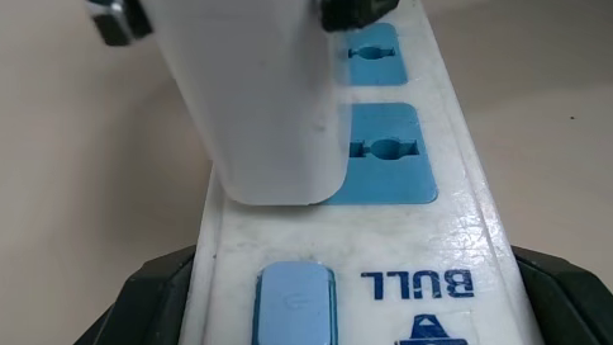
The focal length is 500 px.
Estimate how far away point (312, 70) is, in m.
0.064
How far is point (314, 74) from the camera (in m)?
0.065
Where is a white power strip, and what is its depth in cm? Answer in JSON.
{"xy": [399, 336], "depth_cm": 7.6}
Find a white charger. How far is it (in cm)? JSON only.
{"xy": [248, 69], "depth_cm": 6.2}
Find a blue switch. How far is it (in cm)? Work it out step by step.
Position in the image: (295, 320)
Edge pixels: (253, 320), (336, 320)
Apparent span = 336 - 253 = 83 px
Real span: about 1.3 cm
Distance = focal length * real span / apparent span = 500 * 1.3 / 83 = 7.8 cm
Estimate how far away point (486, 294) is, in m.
0.080
